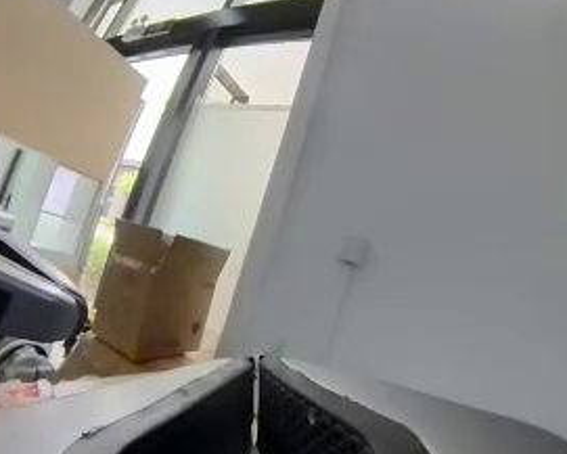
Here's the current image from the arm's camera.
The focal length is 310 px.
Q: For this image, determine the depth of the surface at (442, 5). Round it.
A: Roughly 108 cm.
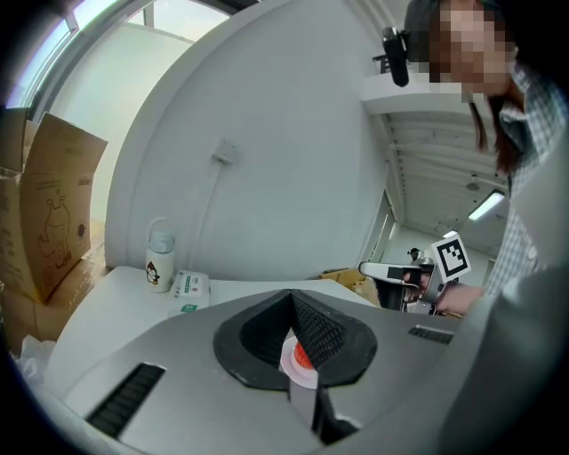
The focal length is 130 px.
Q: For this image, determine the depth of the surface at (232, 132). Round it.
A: Roughly 45 cm.
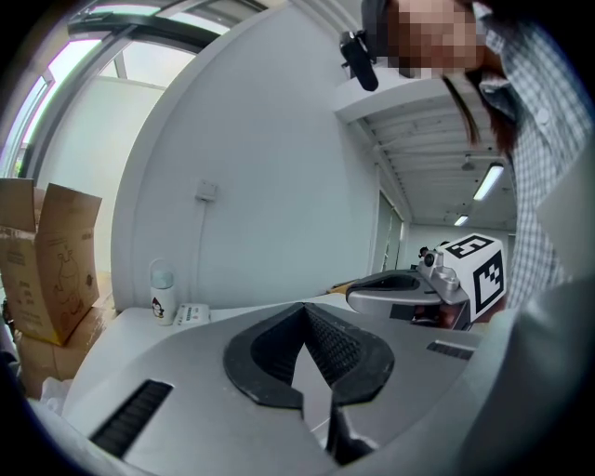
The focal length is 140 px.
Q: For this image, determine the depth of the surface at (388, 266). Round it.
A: Roughly 337 cm.
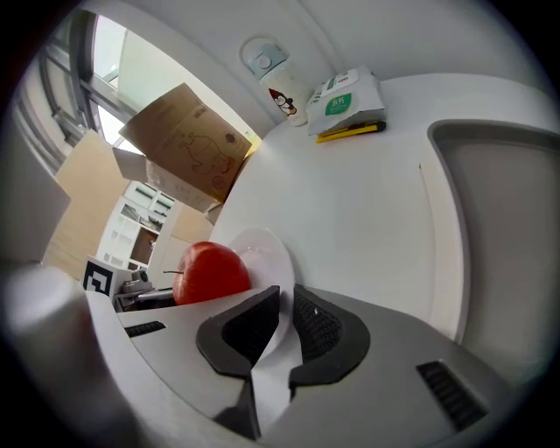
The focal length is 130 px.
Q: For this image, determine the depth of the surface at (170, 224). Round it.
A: Roughly 90 cm.
